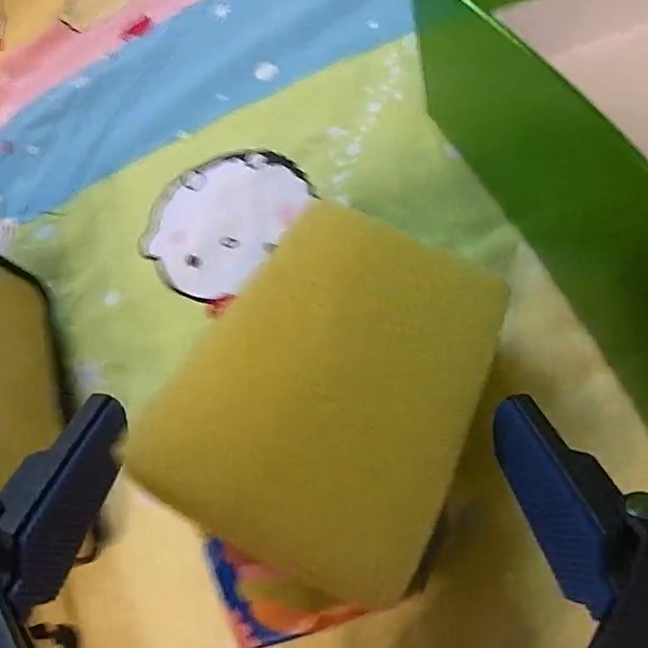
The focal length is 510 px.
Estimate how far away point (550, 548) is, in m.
0.077
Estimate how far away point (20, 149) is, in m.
0.270
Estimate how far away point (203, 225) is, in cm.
20.0
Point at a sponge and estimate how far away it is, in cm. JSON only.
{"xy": [307, 430], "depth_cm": 10.0}
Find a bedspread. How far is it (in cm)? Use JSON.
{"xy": [132, 36], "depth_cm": 29.0}
